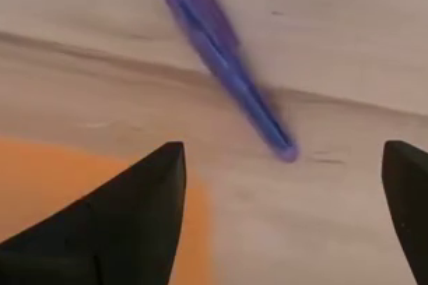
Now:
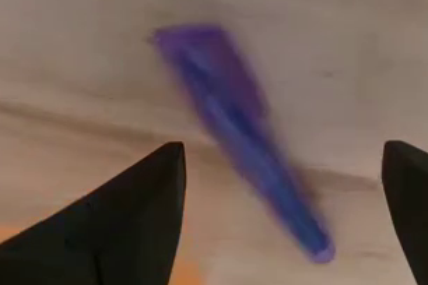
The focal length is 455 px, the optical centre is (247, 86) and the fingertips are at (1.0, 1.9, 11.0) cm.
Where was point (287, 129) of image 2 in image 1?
[257, 55]
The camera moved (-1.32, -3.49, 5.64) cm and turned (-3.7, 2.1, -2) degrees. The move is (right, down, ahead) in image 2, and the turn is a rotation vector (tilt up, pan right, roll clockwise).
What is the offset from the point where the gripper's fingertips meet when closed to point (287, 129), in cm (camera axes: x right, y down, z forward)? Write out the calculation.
In image 1: (257, 55)
Lens distortion: small
Corrected for the turn = (257, 55) rotated by (3.7, -2.1, 2) degrees = (242, 25)
Parallax in y = 25 - 129 = -104 px
Pixels from centre = 25 - 86 = -61 px
Depth = (focal length * move down - pixels from centre * move ahead) / parallax = (455 * (-3.49) - (-61) * 5.64) / (-104) = (-1587.95 - (-344.04)) / (-104) = -1243.91 / (-104) = 12.0 cm
Right of the camera = (x - centre x) * depth / focal length = (287 - 247) * 12.0 / 455 = 1.1 cm
Down from the camera = (y - centre y) * depth / focal length = (129 - 86) * 12.0 / 455 = 1.1 cm
From the fingertips = (right, down, depth) - fingertips = (1.1, 1.1, 12.0) - (1.0, 1.9, 11.0) = (0.1, -0.8, 1.0) cm
Between the fingers? maybe
